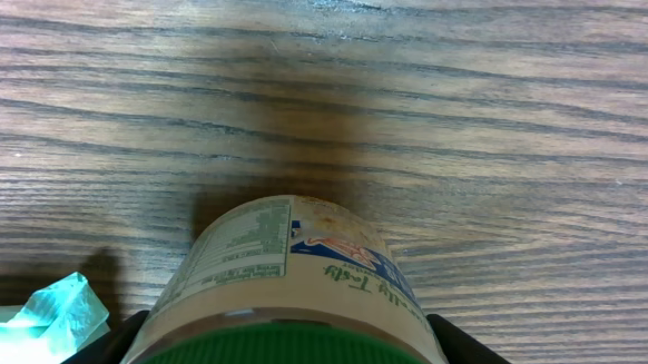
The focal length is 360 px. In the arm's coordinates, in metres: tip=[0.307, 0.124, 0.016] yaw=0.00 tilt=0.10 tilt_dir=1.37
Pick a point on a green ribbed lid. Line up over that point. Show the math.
Green ribbed lid: pixel (272, 361)
Going straight down, the gripper lands at: (291, 281)
Error right in the image ≈ -0.004 m
Error up in the image ≈ 0.021 m, ignoring height (the point only appears below the landing spot because of the viewpoint)
Image right, in the arm's axes = (cos(yaw), sin(yaw)) = (cos(0.00), sin(0.00)) = (1.000, 0.000)
Image up, in the arm's axes = (-sin(yaw), cos(yaw)) = (0.000, 1.000)
Move = error right × image right + error up × image up = -0.004 × (1.000, 0.000) + 0.021 × (0.000, 1.000) = (-0.004, 0.021) m
Goal = tip + move = (0.307, 0.124) + (-0.004, 0.021) = (0.303, 0.145) m
Length of the move = √((-0.004)² + 0.021²) = 0.021 m
Lined up already (within 0.02 m)? 0.021 ≥ 0.02, so no
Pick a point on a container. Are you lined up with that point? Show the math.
Container: pixel (287, 321)
Going straight down, the gripper lands at: (291, 281)
Error right in the image ≈ -0.001 m
Error up in the image ≈ 0.023 m, ignoring height (the point only appears below the landing spot because of the viewpoint)
Image right, in the arm's axes = (cos(yaw), sin(yaw)) = (cos(0.00), sin(0.00)) = (1.000, 0.000)
Image up, in the arm's axes = (-sin(yaw), cos(yaw)) = (0.000, 1.000)
Move = error right × image right + error up × image up = -0.001 × (1.000, 0.000) + 0.023 × (0.000, 1.000) = (-0.001, 0.023) m
Goal = tip + move = (0.307, 0.124) + (-0.001, 0.023) = (0.306, 0.147) m
Length of the move = √((-0.001)² + 0.023²) = 0.023 m
Lined up (within 0.02 m)? 0.023 ≥ 0.02, so no
